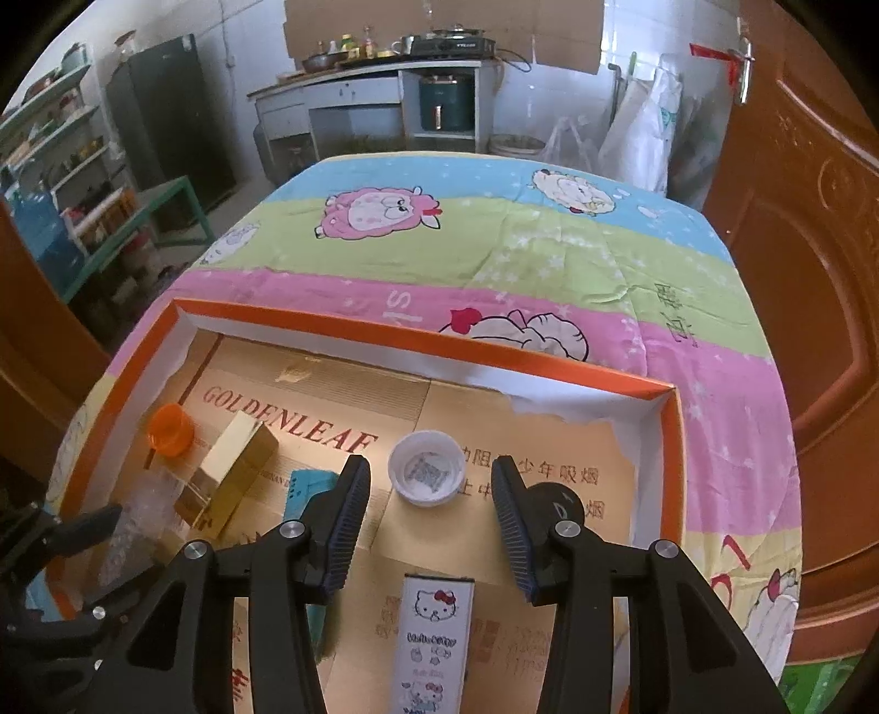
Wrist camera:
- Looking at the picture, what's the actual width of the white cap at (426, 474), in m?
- 0.031 m.
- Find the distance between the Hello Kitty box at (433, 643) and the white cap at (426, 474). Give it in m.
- 0.068 m.
